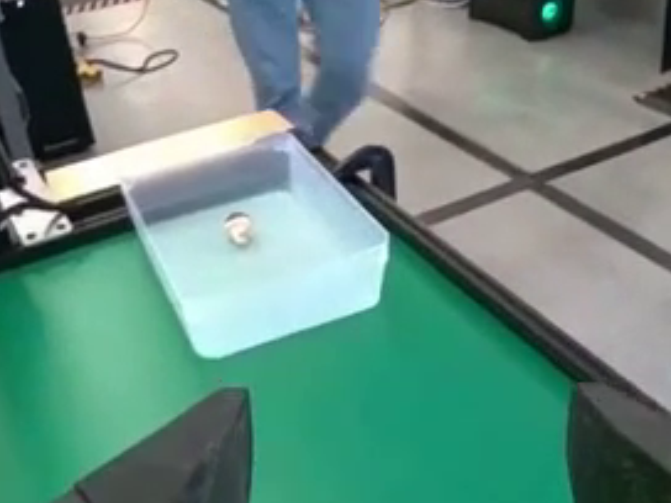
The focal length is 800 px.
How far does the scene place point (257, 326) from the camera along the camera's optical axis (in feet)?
2.22

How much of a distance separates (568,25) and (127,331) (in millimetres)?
3611

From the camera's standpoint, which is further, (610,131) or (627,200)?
(610,131)

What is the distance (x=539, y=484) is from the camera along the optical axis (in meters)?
0.55

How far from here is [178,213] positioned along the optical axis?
877 mm

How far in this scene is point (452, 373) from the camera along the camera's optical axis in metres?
0.65

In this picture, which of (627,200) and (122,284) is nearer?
(122,284)

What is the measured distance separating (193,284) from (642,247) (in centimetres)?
185.3

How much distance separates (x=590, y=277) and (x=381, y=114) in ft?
4.20

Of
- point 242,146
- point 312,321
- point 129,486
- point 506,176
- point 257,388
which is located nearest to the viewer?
point 129,486

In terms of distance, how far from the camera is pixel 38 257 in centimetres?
82.0

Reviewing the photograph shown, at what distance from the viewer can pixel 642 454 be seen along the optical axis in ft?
0.28

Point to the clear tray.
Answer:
(260, 242)

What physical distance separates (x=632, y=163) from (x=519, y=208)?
1.637 feet

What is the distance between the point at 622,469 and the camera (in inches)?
3.49

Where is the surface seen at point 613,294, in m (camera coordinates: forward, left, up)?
(2.134, -0.734, -0.116)

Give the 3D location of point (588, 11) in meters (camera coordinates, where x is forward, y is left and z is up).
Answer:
(4.065, -1.255, 1.190)

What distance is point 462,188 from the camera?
8.779ft
